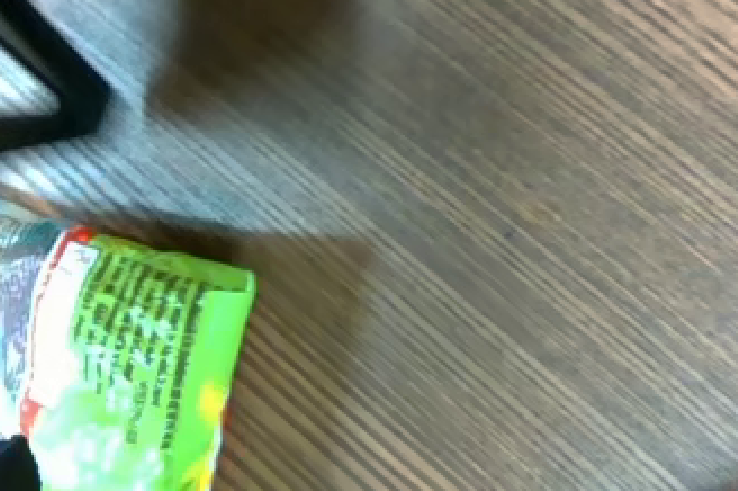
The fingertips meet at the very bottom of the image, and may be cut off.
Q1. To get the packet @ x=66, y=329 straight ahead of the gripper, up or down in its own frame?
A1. down

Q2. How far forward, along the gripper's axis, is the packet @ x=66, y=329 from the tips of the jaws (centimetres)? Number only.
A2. 9.4

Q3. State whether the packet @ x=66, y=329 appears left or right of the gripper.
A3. left

